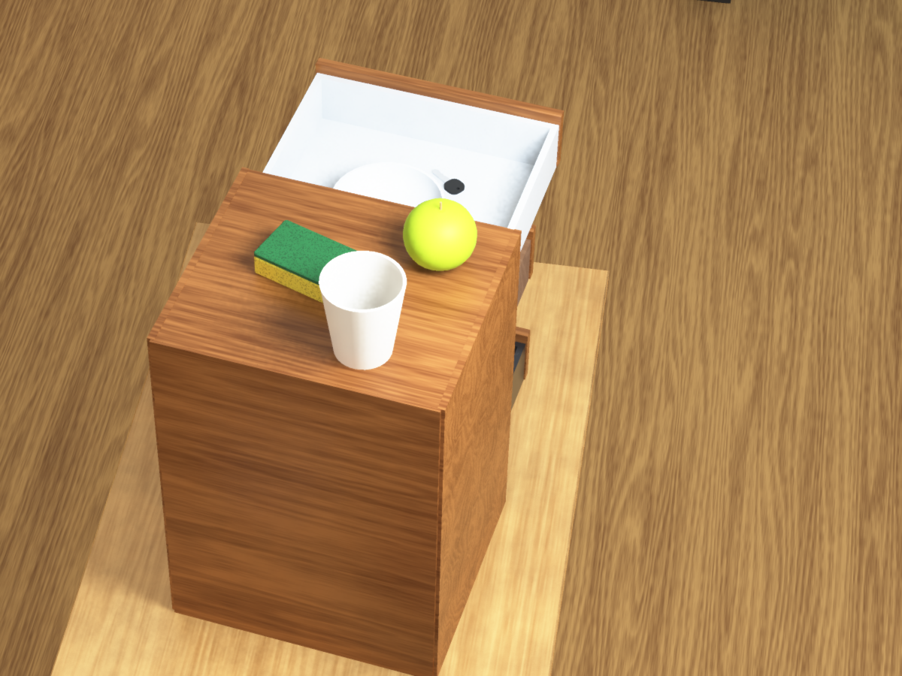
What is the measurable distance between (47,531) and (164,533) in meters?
1.024

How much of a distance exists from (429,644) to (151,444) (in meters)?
0.505

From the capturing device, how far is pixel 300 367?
100.68 inches

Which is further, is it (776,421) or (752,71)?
(752,71)

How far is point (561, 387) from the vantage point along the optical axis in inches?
125.00

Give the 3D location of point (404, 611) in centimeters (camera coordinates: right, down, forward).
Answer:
(-5.2, 30.7, 276.9)

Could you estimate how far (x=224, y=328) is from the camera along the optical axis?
2.594 meters

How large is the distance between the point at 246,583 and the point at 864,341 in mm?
1788

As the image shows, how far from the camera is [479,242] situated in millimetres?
2696

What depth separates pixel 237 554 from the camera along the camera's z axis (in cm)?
279.0

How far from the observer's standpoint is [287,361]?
2563mm

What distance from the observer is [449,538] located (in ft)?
8.918

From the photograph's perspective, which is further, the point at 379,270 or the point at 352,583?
the point at 352,583

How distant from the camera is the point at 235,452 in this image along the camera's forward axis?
8.739 feet

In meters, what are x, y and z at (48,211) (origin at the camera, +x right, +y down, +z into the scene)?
(-0.734, -0.231, 4.494)

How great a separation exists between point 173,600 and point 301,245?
1.673 feet

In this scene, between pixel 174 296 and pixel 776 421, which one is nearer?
pixel 174 296
